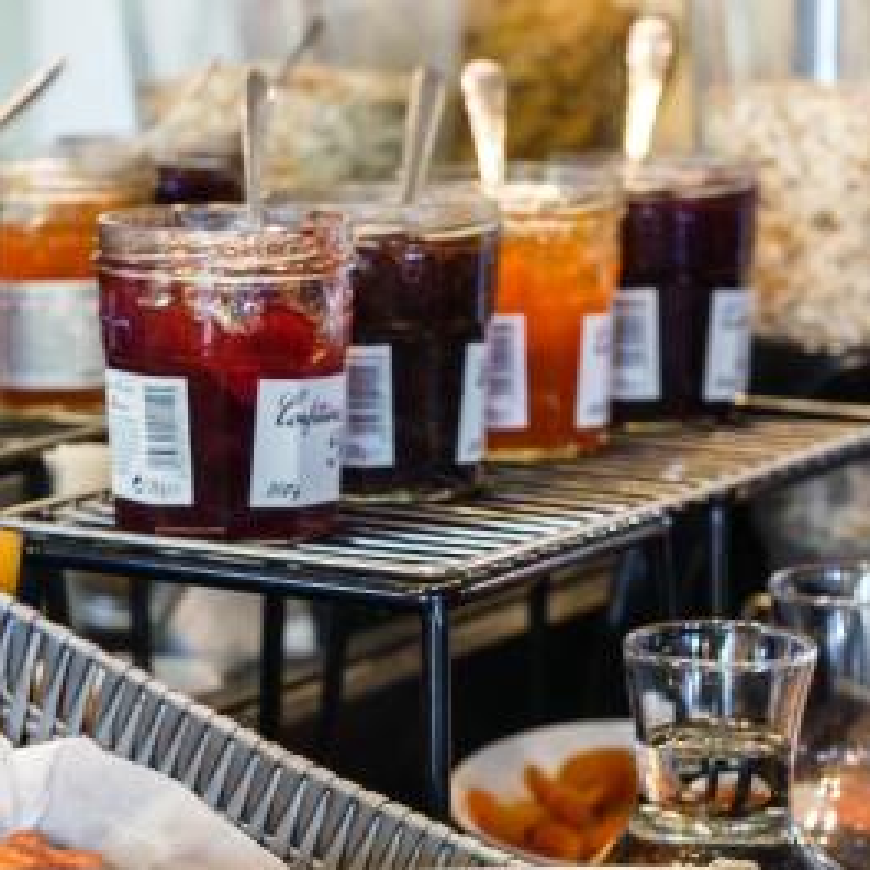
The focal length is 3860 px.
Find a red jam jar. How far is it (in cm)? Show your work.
Pixel: (225, 370)
Opposite edges: (219, 205), (232, 538)
Apparent span = √((232 - 219)² + (538 - 205)²) = 333 px
Physical span ≈ 10.6 cm
Depth = focal length · physical span / apparent span = 3860 · 10.6 / 333 = 122.9 cm
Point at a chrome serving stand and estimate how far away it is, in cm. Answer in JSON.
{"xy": [476, 538], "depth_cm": 125.5}
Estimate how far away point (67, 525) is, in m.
1.269
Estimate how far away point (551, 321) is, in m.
1.390
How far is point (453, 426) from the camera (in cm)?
131.7
